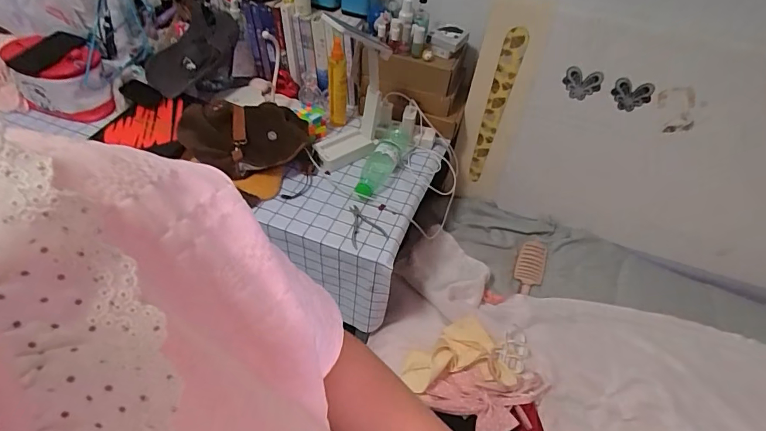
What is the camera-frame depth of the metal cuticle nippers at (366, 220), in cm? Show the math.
Opposite edges: (354, 205), (354, 248)
Actual size across the line of sight ≈ 8.9 cm
Size in the image = 248 - 205 = 43 px
Focal length ≈ 430 px
Distance from the camera = focal length * actual size / size in the image = 430 * 8.9 / 43 = 89.0 cm
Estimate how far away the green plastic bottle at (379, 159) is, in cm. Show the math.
Opposite edges: (402, 129), (357, 196)
Actual size across the line of sight ≈ 18.6 cm
Size in the image = sqrt((402 - 357)^2 + (196 - 129)^2) = 81 px
Distance from the camera = focal length * actual size / size in the image = 430 * 18.6 / 81 = 98.7 cm
